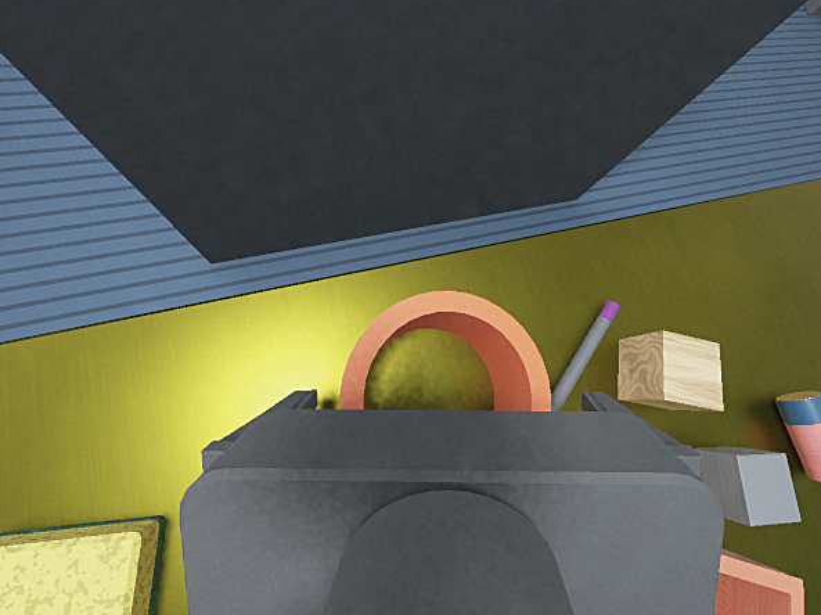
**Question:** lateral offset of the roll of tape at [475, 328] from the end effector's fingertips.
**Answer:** Close to 1.4 centimetres to the right.

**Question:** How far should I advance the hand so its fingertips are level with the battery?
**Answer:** 8.6 centimetres in the pointing direction.

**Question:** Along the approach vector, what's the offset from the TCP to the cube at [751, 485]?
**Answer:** About 4.9 centimetres along the axis.

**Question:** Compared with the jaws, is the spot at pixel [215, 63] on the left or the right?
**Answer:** Left, as far as I can tell.

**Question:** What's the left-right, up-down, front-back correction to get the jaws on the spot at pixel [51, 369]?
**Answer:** It needs 18.3 centimetres to the left, 0.2 centimetres up and 2.3 centimetres forward.

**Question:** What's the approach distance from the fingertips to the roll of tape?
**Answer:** The roll of tape: 5.1 centimetres.

